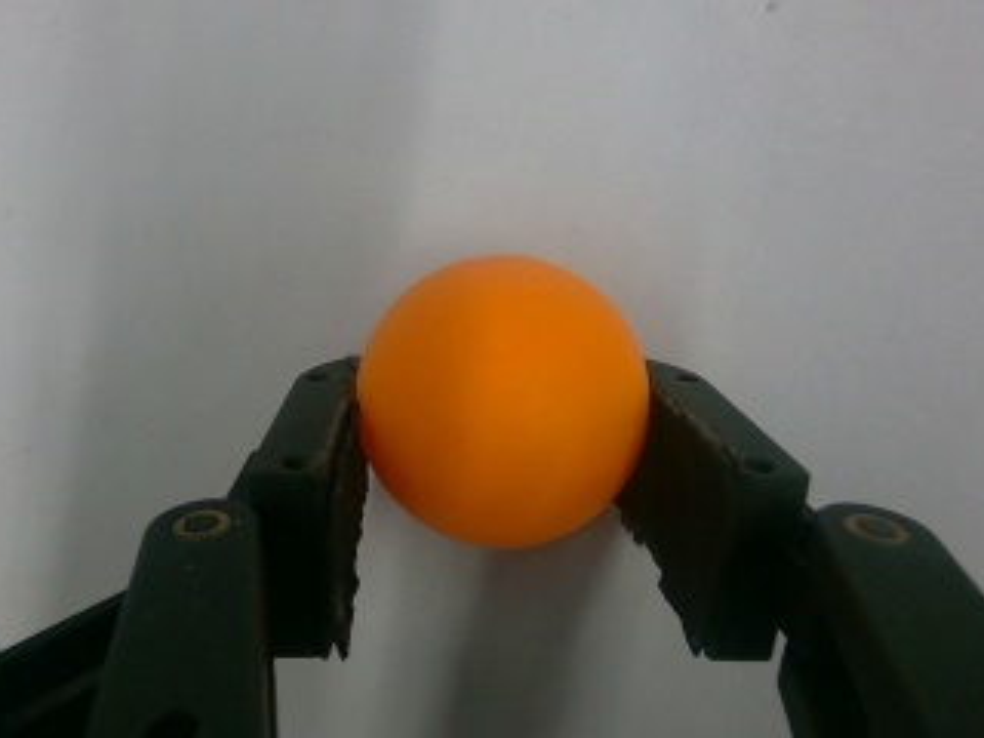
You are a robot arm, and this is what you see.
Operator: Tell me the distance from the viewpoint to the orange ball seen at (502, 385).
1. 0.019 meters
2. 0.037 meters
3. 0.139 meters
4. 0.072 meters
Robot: 4
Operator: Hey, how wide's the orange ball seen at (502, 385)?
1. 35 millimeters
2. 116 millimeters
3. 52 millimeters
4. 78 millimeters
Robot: 1
